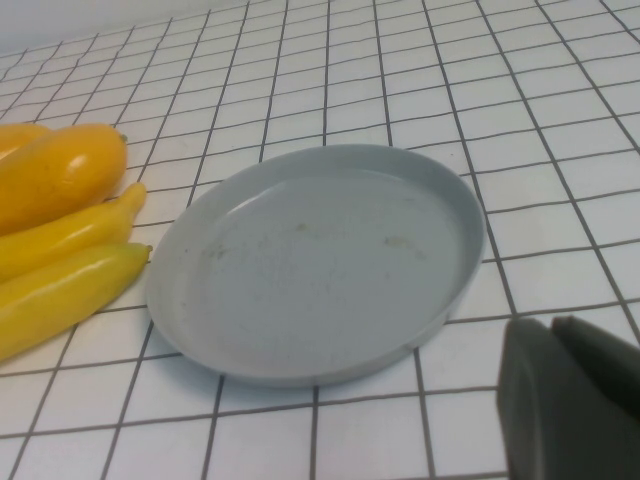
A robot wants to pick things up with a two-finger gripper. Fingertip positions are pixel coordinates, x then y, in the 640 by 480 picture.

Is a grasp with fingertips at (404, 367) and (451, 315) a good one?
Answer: No

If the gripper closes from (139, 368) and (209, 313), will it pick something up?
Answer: Yes

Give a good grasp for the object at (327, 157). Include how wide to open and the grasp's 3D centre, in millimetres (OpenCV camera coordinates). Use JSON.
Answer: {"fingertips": [[176, 214], [249, 223]], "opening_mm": 59, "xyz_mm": [-71, -23, 409]}

